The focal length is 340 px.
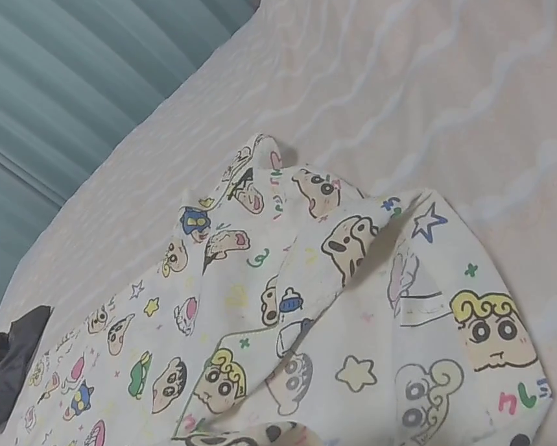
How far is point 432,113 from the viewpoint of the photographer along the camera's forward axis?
266 mm

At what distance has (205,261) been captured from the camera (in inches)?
12.38

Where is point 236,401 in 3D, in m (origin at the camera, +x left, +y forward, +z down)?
(0.024, 0.199, 0.116)

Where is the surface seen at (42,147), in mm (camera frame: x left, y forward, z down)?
(1168, 1464, -448)

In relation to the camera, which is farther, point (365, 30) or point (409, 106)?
point (365, 30)

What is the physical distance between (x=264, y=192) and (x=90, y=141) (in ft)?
5.180

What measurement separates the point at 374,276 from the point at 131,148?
100.1cm

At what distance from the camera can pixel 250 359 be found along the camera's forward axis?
0.217m

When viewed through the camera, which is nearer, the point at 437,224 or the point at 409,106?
the point at 437,224

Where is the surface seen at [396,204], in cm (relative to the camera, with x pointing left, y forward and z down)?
(-7.4, 21.5, -1.3)

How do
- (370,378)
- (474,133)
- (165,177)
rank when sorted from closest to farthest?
(370,378)
(474,133)
(165,177)

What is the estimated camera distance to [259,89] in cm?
57.4

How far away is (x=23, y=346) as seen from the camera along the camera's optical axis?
0.504m

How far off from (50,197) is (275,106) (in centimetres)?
166.8

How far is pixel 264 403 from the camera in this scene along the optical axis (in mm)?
197

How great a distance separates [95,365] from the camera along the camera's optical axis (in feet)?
1.088

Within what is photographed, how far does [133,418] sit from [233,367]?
0.443ft

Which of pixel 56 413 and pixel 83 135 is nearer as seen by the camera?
pixel 56 413

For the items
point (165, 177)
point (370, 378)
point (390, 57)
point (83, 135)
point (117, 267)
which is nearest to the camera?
point (370, 378)

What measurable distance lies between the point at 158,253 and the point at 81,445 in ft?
0.842

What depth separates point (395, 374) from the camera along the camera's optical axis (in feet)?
0.529

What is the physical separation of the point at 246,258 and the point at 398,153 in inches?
6.11

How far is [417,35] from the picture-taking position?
31.0 centimetres
